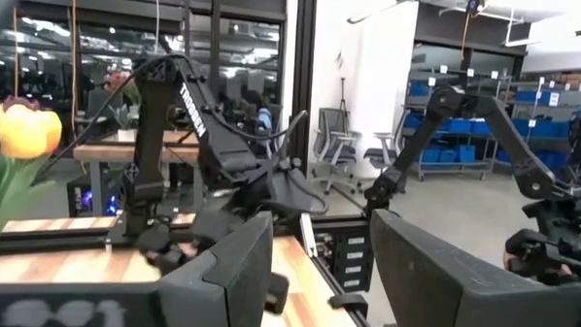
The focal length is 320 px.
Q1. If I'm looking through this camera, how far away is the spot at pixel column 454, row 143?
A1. About 506.8 centimetres from the camera.

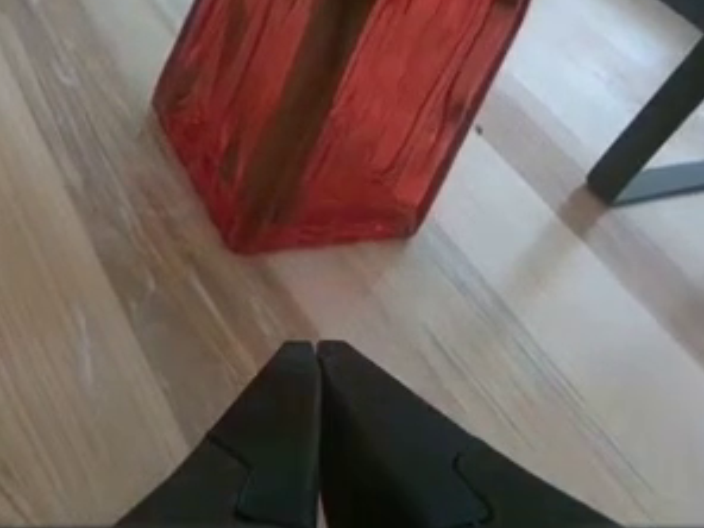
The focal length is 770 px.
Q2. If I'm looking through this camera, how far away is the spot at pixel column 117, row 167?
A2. About 15.8 centimetres from the camera.

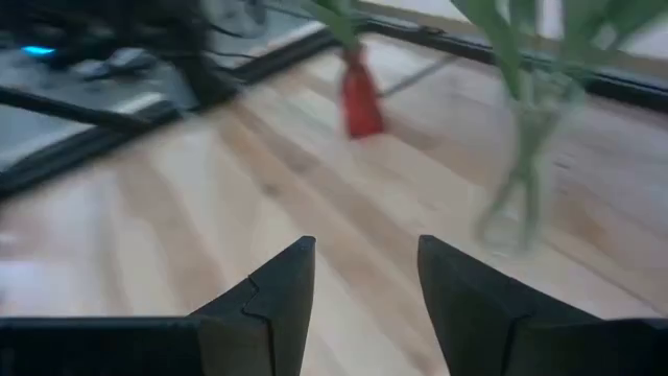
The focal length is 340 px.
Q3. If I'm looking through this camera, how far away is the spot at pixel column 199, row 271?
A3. About 34.2 centimetres from the camera.

